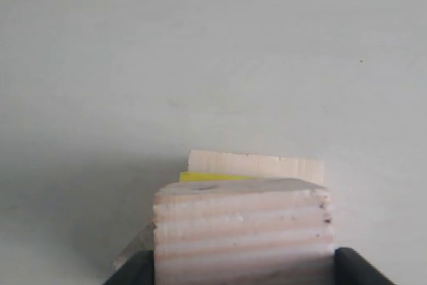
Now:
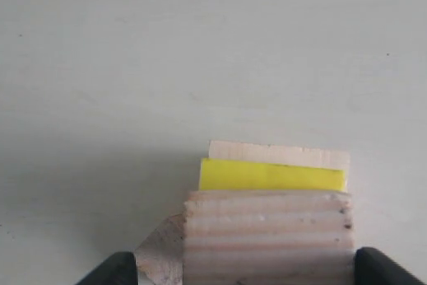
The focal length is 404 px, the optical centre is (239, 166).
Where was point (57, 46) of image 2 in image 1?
[34, 53]
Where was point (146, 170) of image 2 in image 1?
[126, 177]
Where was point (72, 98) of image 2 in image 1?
[51, 106]
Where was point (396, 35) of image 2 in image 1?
[368, 44]
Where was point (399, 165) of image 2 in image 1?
[372, 169]
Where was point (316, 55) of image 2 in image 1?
[292, 63]
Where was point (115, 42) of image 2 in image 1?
[93, 49]
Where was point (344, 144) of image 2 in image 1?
[320, 150]
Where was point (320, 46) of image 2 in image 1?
[296, 55]
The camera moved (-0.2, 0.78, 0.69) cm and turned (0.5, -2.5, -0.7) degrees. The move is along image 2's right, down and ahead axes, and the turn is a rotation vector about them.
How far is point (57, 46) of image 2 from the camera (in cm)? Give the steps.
In image 1: (34, 53)
Lens distortion: small
Corrected for the turn = (34, 53) rotated by (-0.5, 2.5, 0.7) degrees = (57, 57)
Shift in y = 57 − 46 = 11 px
Pixels from centre = 57 − 166 = -109 px
Depth = (focal length × move down − pixels from centre × move ahead) ÷ shift = (404 × 0.78 − (-109) × 0.69) ÷ 11 = (315.12 − (-75.21)) ÷ 11 = 390.33 ÷ 11 = 35.5 cm
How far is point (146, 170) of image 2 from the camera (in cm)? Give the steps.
In image 1: (126, 177)
Lens distortion: small
Corrected for the turn = (126, 177) rotated by (-0.5, 2.5, 0.7) degrees = (145, 179)
Shift in y = 179 − 170 = 9 px, too small to triangulate
Depth ≈ 33.0 cm
